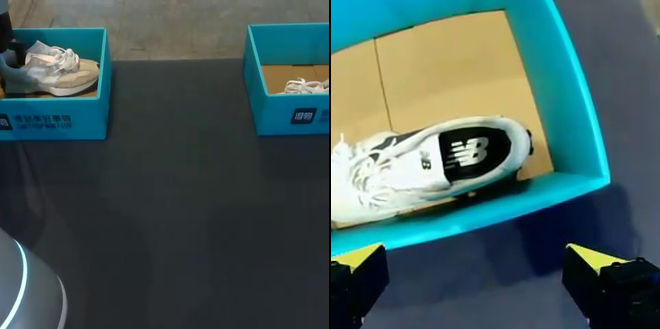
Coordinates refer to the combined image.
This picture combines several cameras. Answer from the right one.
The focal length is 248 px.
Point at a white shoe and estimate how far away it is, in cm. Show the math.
Location: (426, 171)
Opposite edges: (414, 131), (427, 207)
Apparent size = √((427 - 414)² + (207 - 131)²) = 77 px
Physical size ≈ 7.8 cm
Depth = focal length × physical size / apparent size = 248 × 7.8 / 77 = 25.1 cm
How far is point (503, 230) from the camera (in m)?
0.35
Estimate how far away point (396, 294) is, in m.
0.34
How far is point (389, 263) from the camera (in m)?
0.34
